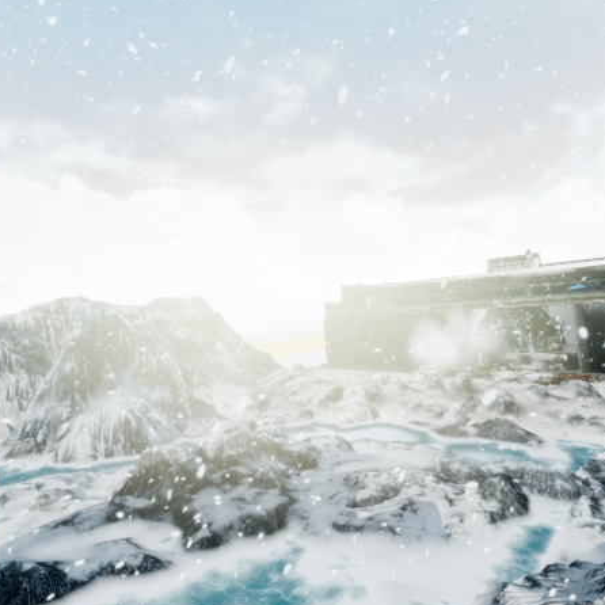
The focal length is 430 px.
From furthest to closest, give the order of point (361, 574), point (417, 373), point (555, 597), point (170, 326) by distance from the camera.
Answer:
point (170, 326)
point (417, 373)
point (361, 574)
point (555, 597)

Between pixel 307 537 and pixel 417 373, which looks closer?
pixel 307 537

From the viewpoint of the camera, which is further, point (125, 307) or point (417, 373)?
point (125, 307)

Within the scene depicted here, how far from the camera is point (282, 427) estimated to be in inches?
661

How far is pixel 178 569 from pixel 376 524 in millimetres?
3739

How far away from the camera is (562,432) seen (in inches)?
558

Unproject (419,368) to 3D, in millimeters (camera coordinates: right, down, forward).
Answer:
(5616, 3229, 22087)

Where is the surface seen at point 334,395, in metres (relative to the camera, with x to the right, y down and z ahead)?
(1.26, 4.02, 19.20)

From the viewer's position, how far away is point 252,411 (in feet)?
61.9

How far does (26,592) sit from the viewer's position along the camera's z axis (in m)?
6.70

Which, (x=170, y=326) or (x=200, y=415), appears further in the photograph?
(x=170, y=326)

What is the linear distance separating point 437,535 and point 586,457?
6.92 m

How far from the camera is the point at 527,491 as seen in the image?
10043 millimetres

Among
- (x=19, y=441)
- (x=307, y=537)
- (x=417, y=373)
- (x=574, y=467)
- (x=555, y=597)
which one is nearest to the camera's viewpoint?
(x=555, y=597)

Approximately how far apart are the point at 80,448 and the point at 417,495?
408 inches

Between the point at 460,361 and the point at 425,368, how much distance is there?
1.68 meters

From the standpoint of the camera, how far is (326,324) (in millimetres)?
26426

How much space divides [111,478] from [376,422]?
31.0 feet

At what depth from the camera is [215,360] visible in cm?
2369

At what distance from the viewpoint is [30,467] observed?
13.4 m

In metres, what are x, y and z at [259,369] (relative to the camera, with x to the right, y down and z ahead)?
(-2.54, 3.81, 24.60)

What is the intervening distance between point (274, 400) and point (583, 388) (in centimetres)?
1175

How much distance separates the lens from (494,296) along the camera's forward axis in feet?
88.6
